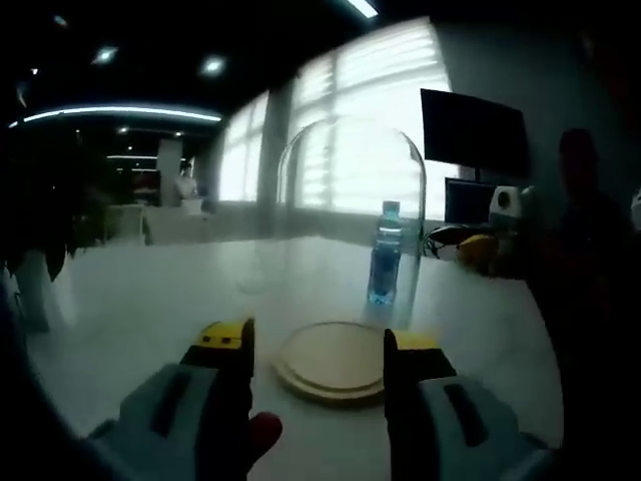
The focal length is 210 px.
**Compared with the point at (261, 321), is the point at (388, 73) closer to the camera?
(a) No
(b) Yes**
(a) No

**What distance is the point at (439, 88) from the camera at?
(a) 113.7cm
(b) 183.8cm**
(a) 113.7cm

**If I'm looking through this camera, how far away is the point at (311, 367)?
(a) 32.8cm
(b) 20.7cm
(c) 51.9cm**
(b) 20.7cm

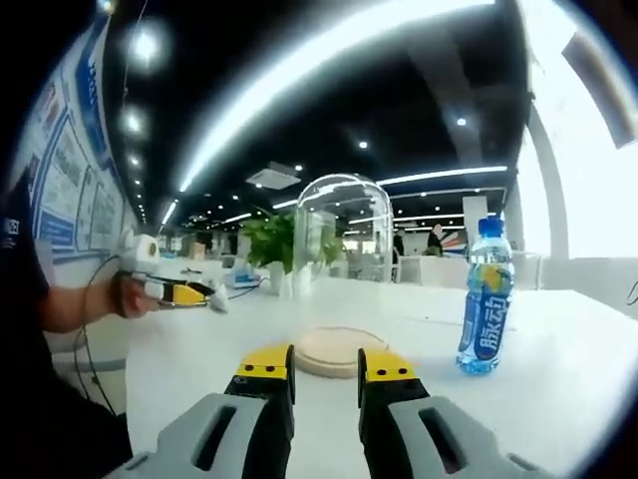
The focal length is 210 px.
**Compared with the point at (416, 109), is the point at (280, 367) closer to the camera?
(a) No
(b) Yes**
(b) Yes

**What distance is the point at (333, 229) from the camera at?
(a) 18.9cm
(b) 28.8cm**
(b) 28.8cm

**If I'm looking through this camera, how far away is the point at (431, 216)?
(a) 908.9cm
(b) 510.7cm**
(b) 510.7cm

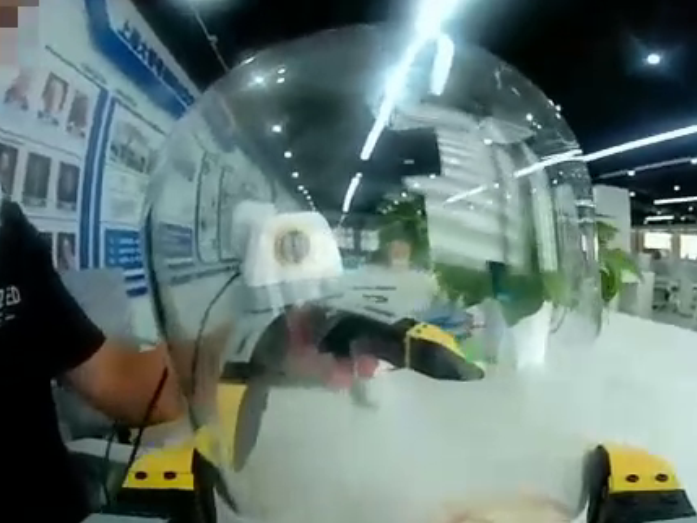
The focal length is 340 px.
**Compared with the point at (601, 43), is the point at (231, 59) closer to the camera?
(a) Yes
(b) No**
(b) No

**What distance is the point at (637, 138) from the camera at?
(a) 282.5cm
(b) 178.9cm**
(a) 282.5cm

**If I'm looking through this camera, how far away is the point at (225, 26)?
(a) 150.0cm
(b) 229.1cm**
(b) 229.1cm

